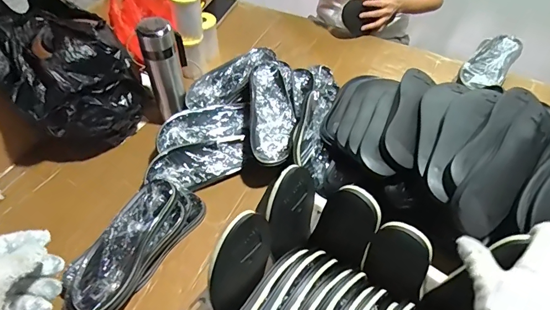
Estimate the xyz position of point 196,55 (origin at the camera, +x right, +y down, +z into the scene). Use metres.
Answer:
(-0.198, -0.253, 0.984)

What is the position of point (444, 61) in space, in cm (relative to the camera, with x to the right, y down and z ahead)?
(45.5, -25.0, 104.3)

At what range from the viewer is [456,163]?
57.4 centimetres

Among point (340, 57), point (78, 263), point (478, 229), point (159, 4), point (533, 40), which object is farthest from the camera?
point (533, 40)

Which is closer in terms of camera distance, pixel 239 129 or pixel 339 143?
pixel 339 143

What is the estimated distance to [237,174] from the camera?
0.805 metres

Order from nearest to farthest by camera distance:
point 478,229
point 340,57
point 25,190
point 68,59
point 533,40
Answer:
point 478,229 → point 68,59 → point 25,190 → point 340,57 → point 533,40

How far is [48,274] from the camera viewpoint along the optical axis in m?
0.454

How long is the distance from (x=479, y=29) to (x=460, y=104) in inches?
60.40

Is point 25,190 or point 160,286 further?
point 25,190

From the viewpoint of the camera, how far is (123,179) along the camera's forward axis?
91.5 centimetres

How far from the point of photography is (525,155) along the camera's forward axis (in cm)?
60.0

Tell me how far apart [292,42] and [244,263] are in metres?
0.803

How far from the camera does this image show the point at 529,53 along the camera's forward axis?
192.7 cm

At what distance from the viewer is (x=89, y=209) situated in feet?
2.937

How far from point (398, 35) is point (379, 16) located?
0.900 ft

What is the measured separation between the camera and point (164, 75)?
0.796 m

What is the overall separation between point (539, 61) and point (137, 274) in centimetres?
210.8

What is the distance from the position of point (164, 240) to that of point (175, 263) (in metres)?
0.052

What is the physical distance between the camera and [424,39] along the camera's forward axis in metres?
1.994

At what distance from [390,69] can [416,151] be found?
1.467ft

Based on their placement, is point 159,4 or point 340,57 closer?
point 159,4

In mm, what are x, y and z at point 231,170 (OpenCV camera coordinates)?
(-89, 32, 796)
